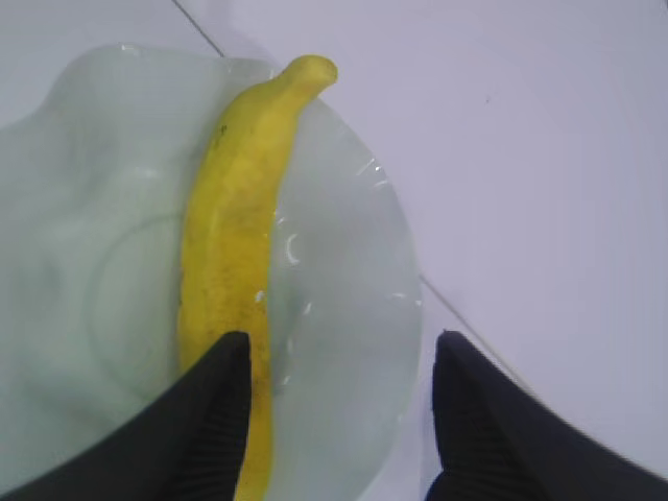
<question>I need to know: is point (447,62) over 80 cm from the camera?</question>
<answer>no</answer>
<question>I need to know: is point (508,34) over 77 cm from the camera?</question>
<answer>no</answer>
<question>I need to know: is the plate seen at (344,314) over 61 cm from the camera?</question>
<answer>no</answer>
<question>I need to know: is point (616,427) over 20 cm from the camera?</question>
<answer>yes</answer>
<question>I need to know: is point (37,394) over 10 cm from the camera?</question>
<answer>yes</answer>
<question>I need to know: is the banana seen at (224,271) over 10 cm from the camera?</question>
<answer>yes</answer>
